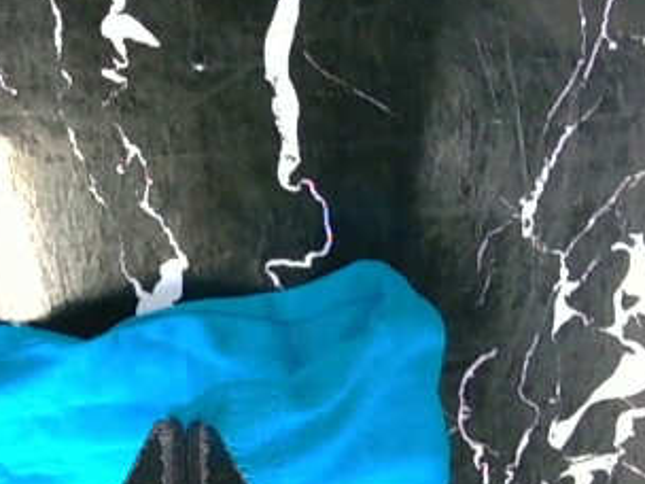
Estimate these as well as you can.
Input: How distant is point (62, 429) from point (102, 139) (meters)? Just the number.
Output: 0.075
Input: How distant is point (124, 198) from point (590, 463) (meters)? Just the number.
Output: 0.142
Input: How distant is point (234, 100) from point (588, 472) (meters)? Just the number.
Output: 0.136
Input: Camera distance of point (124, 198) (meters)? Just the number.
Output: 0.207
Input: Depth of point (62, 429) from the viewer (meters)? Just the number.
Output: 0.204
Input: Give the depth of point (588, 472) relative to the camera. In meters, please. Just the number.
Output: 0.231
